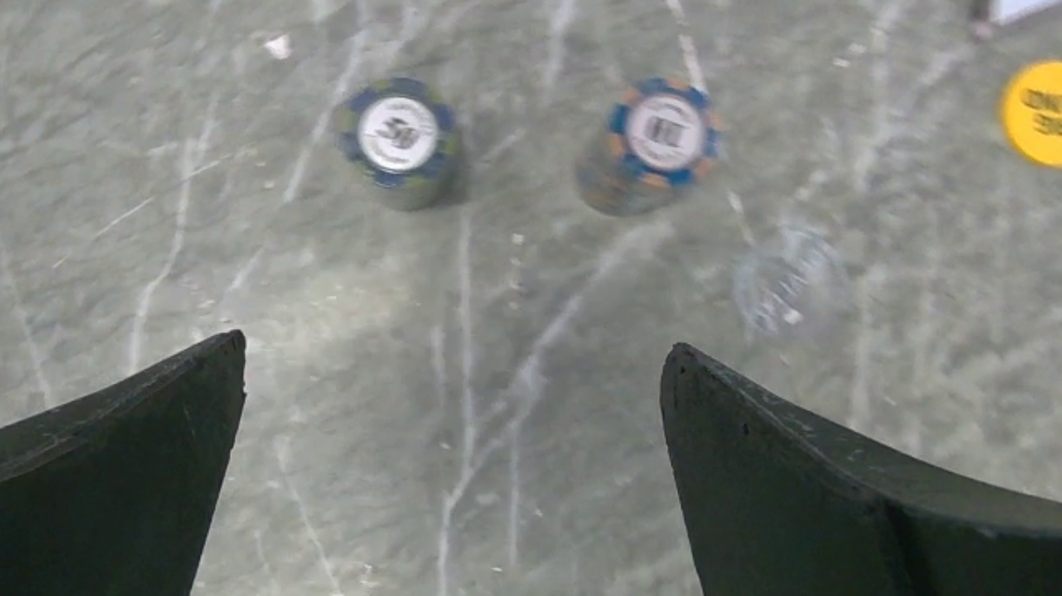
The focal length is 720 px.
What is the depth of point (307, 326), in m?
0.31
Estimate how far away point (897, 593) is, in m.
0.07
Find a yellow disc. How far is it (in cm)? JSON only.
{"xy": [1054, 110], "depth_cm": 33.2}
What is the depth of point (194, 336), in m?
0.31
